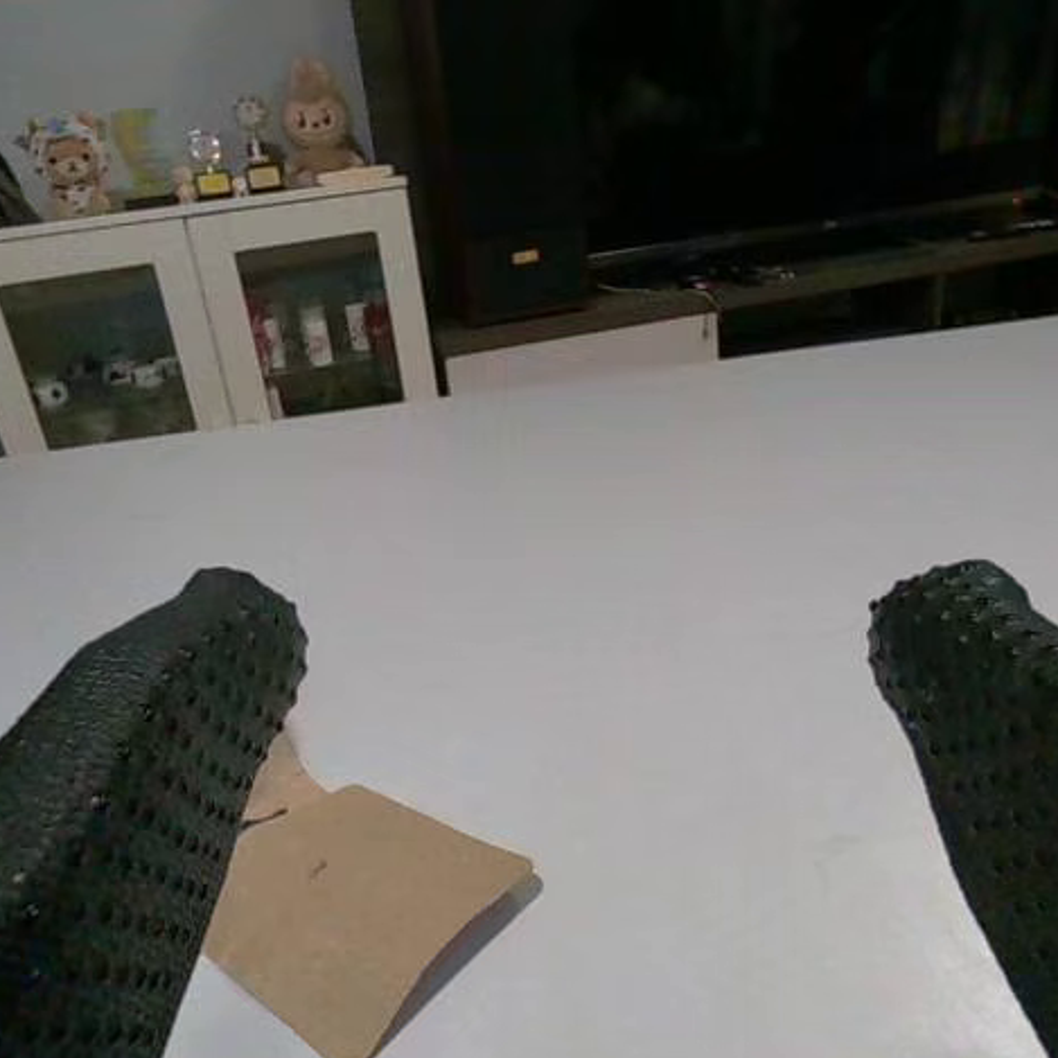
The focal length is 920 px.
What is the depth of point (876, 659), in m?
0.108
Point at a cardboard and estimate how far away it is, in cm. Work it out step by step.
Location: (348, 892)
Edge pixels: (296, 1032), (406, 806)
Apparent size = √((406 − 296)² + (1032 − 806)²) = 251 px
Real size ≈ 6.6 cm
Distance = focal length × real size / apparent size = 920 × 6.6 / 251 = 24.2 cm
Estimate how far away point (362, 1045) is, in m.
0.194
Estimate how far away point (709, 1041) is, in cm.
18.6
